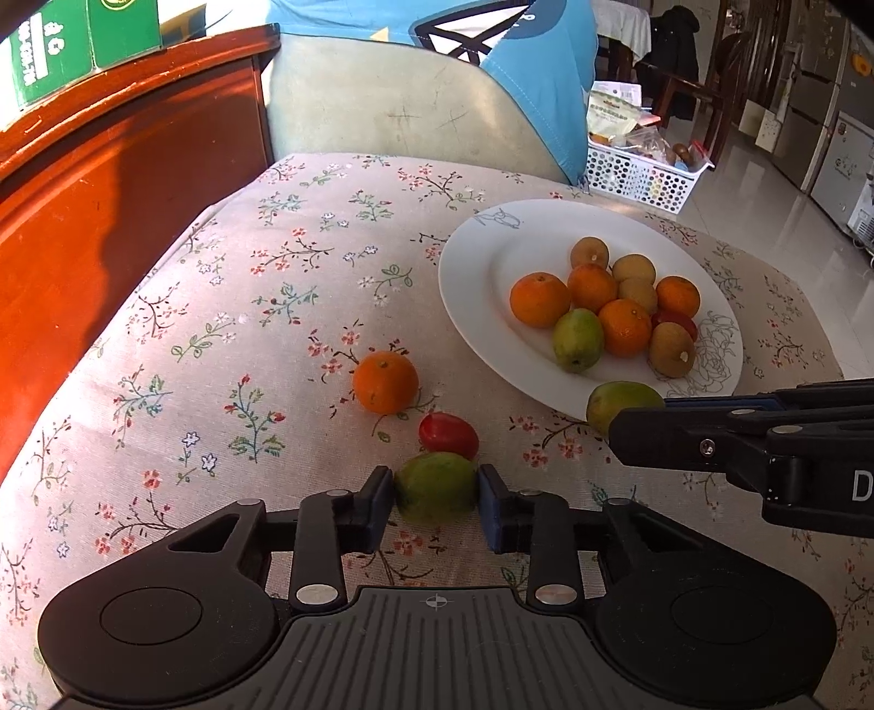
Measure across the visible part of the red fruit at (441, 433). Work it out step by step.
True size ≈ 2.7 cm
Edge pixels: (418, 428), (478, 441)
Apparent size = √((478 − 418)² + (441 − 428)²) = 61 px
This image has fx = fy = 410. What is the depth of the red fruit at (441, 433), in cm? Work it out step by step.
Distance from the camera = focal length × true size ÷ apparent size = 410 × 2.7 ÷ 61 = 18.1 cm
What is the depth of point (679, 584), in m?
0.055
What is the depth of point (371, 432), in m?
0.189
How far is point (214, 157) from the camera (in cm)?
29.6
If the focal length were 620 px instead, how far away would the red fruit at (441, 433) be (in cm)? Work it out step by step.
Distance from the camera = focal length × true size ÷ apparent size = 620 × 2.7 ÷ 61 = 27.4 cm
